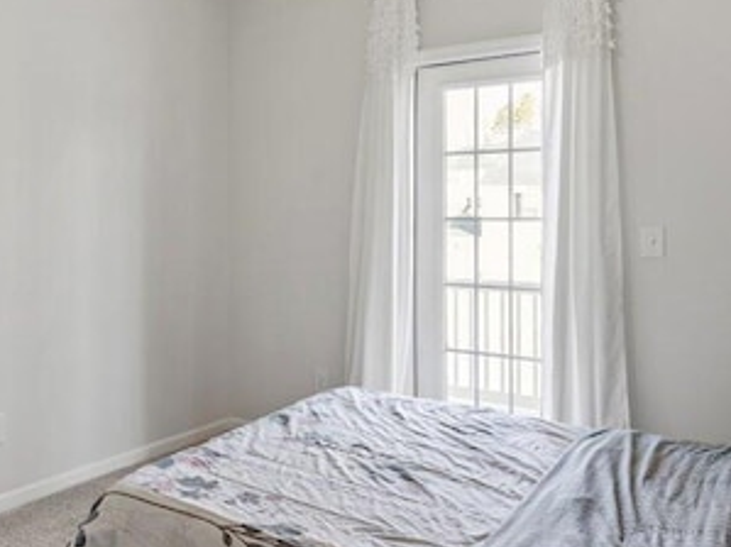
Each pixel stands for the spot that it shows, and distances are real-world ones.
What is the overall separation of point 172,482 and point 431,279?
1.89 m

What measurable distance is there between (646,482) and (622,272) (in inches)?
42.9

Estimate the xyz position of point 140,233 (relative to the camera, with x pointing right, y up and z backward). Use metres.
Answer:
(-1.16, 0.21, -3.71)

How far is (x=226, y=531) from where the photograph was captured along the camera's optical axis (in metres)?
1.99

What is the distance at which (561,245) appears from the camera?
3265mm

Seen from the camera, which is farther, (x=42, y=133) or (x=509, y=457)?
(x=42, y=133)

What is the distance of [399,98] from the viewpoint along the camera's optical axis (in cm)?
366

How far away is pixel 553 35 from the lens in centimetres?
324

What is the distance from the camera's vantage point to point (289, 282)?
13.5 feet

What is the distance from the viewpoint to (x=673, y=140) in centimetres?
314

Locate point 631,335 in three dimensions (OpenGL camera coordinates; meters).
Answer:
(1.06, -0.24, -3.27)

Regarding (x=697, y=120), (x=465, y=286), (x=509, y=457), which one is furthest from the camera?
(x=465, y=286)

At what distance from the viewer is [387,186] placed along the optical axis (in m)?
3.68

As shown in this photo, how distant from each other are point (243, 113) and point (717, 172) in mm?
2393

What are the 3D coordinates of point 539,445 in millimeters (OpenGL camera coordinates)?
(569, -570, -2713)

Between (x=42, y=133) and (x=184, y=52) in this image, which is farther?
(x=184, y=52)

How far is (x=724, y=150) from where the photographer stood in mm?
3054

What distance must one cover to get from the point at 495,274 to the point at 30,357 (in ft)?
7.07

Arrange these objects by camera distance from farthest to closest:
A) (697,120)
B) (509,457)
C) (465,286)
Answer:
(465,286) > (697,120) > (509,457)

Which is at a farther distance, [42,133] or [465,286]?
[465,286]

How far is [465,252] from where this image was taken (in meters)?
3.71

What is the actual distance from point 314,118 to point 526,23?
3.89 feet

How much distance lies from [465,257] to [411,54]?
1021 millimetres
